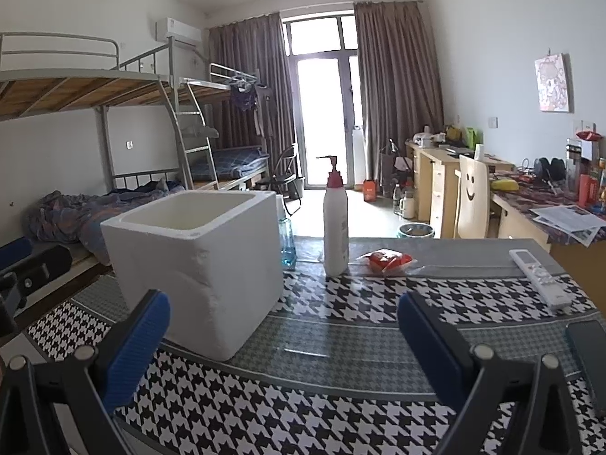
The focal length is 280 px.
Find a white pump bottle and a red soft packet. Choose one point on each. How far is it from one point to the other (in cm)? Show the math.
White pump bottle: at (336, 231), depth: about 43.7 cm
Red soft packet: at (388, 261), depth: about 44.3 cm
Offset in the image plane: about 10.5 cm
Depth offset = 44.3 - 43.7 = 0.6 cm
Total distance = sqrt(offset in the image plane^2 + depth offset^2) = sqrt(10.5^2 + 0.6^2) = 10.5 cm
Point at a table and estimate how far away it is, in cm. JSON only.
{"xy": [328, 395], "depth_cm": 23.6}
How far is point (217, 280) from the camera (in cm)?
26.7
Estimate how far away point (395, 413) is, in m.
0.20
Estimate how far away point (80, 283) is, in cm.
148.8
